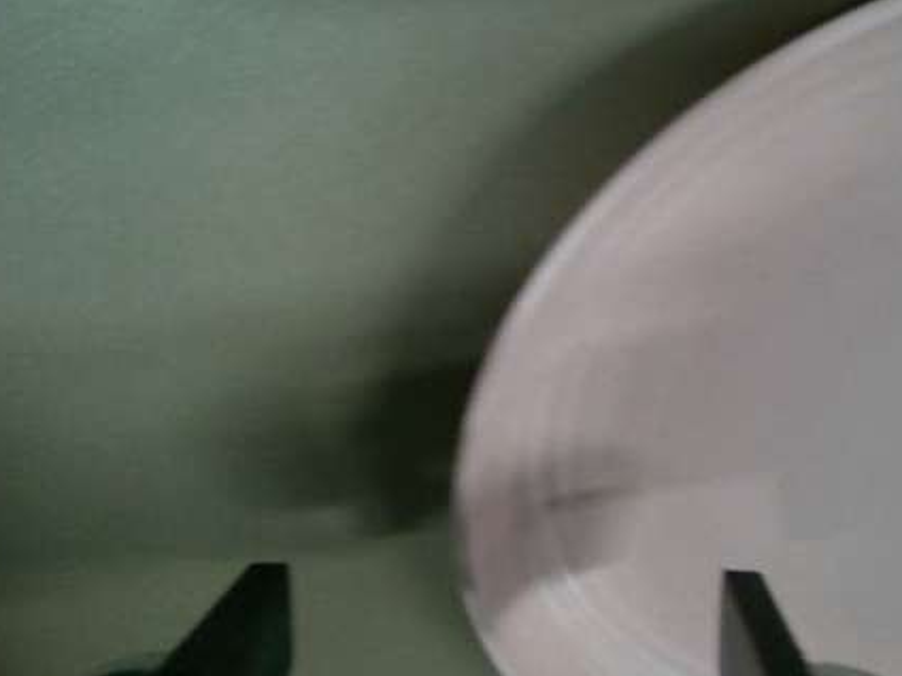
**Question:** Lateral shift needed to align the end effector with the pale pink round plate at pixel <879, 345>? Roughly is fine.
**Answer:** right by 3 inches

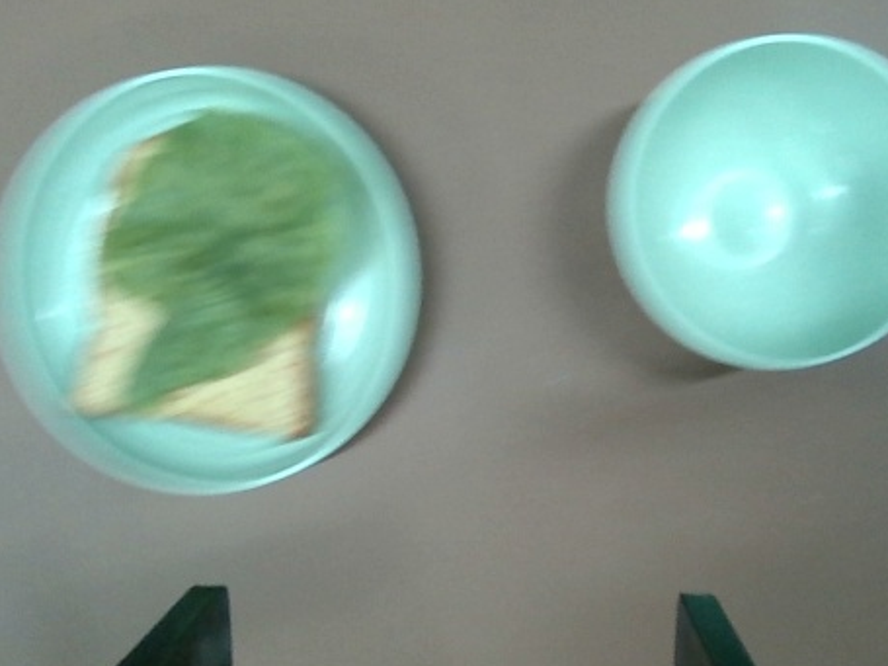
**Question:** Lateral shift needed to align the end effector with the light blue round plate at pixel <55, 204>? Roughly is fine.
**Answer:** left by 8 inches

